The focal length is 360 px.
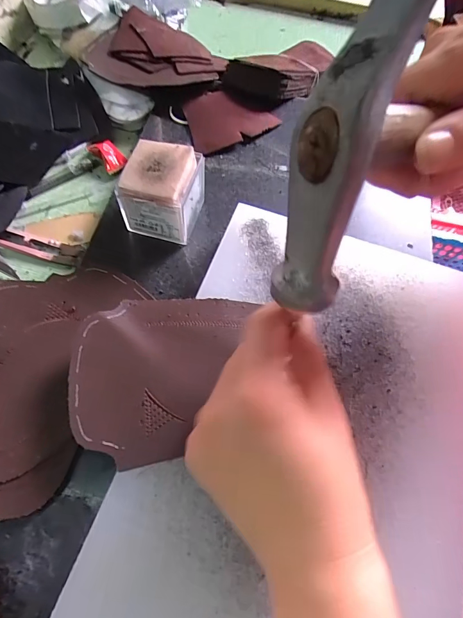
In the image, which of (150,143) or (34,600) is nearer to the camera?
(34,600)

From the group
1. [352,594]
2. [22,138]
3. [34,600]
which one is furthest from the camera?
[22,138]

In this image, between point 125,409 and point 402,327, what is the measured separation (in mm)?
197

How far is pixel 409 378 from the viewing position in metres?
0.245

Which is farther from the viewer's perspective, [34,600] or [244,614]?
[34,600]

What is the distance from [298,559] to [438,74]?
0.652ft

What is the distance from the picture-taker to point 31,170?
35.9cm

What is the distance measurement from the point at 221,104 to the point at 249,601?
1.368 feet

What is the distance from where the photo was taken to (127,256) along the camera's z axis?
12.26 inches

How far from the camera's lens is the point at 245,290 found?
0.267 meters

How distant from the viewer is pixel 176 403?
0.741 feet

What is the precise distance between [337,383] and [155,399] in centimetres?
11.8

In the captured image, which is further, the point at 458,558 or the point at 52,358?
the point at 52,358

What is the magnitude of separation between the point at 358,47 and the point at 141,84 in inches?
13.54

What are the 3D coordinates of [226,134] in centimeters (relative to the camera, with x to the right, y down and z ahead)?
(-0.5, -17.5, 36.4)

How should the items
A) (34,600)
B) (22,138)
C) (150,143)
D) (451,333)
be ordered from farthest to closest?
1. (22,138)
2. (150,143)
3. (451,333)
4. (34,600)

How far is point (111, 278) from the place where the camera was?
283 mm

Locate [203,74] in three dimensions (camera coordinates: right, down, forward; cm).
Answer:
(-3.1, -25.6, 39.4)

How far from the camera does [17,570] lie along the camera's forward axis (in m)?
0.212

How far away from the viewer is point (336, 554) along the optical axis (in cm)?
14.5

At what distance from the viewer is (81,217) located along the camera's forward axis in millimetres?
348

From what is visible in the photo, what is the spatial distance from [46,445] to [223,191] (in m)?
0.253

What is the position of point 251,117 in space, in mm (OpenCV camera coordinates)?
(21, -200, 378)
